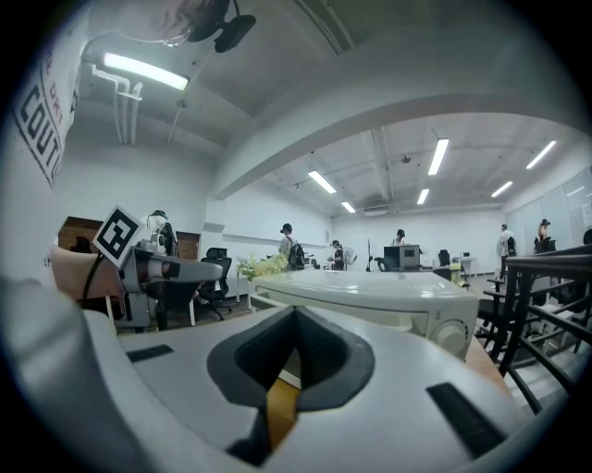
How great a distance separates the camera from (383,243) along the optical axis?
482.6 centimetres

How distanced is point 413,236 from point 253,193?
550.4 centimetres

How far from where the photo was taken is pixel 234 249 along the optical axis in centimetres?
292.4

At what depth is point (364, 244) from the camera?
5.143m

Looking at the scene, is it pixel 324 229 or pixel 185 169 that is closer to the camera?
pixel 185 169

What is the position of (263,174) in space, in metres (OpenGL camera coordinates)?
(-0.481, 0.851, -1.758)

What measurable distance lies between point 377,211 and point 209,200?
548.3cm

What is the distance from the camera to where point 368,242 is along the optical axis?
5.093 meters

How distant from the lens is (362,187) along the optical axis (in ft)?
14.222

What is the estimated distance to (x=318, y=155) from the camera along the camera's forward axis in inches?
117.48

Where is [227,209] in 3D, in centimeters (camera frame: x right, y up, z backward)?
(-154.5, 59.7, -277.9)

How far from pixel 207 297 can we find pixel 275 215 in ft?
8.524

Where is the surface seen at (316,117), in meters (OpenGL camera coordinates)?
(0.172, 1.132, -1.076)

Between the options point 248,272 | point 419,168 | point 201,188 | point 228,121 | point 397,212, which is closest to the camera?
point 248,272

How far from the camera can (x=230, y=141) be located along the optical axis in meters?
2.227

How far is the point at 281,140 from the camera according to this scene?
1335 millimetres

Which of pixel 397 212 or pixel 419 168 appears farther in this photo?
pixel 397 212

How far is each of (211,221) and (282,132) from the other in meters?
1.980

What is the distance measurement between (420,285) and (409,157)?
316.7cm

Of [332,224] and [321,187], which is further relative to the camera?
[332,224]

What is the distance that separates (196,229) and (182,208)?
18.58 inches

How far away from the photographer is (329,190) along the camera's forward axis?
3.641 meters

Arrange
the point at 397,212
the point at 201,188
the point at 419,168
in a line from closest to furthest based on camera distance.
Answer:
the point at 201,188 → the point at 419,168 → the point at 397,212
